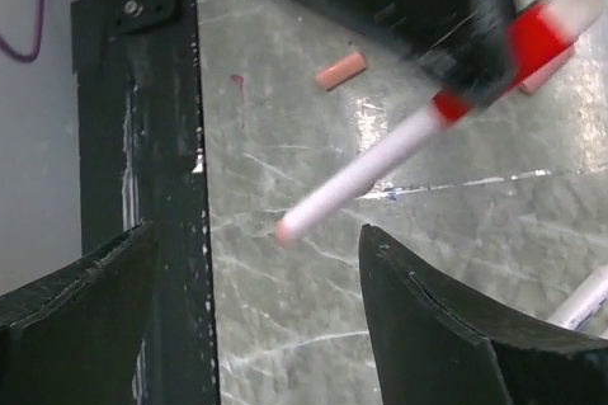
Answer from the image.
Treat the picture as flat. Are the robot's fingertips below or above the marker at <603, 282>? above
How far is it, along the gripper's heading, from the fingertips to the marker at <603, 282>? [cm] 3.1 centimetres
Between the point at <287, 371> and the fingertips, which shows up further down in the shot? the point at <287, 371>
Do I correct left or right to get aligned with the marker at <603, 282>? right
